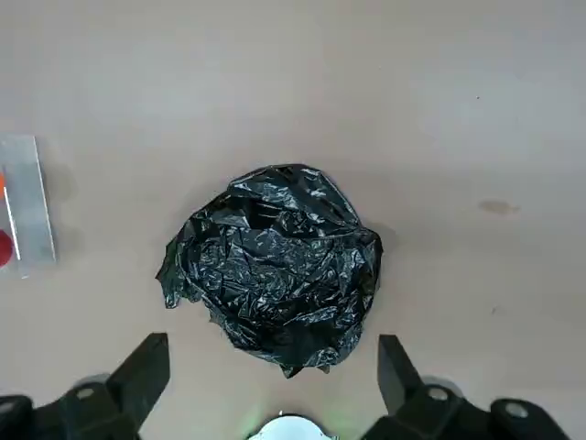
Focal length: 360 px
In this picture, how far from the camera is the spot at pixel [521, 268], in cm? 65.8 centimeters
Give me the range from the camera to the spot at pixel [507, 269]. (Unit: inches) 25.9 inches
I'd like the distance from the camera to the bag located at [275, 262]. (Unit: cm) 64.2 centimeters
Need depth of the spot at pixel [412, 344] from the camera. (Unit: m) 0.697 meters
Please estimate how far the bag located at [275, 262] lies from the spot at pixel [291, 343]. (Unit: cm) 14.7 centimeters
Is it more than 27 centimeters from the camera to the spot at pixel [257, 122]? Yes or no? yes
